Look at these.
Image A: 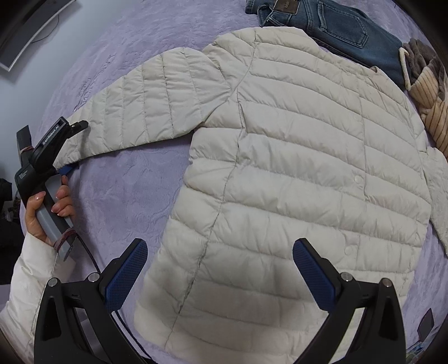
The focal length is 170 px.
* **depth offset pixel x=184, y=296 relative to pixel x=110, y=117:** -6.1 cm
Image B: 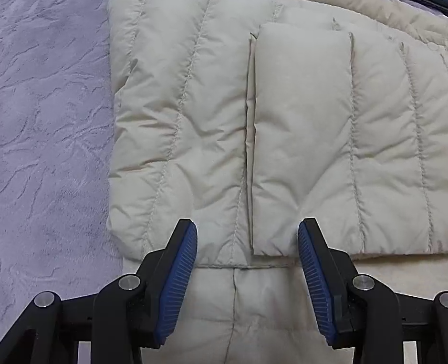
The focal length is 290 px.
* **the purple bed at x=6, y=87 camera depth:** 16.9 cm
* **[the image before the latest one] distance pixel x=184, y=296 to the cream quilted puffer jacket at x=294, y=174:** 17.1 cm
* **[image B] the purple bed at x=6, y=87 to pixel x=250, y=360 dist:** 23.6 cm
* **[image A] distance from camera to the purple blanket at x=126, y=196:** 20.7 cm
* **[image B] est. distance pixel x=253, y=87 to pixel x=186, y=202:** 6.6 cm
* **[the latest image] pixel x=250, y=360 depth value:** 12.0 cm
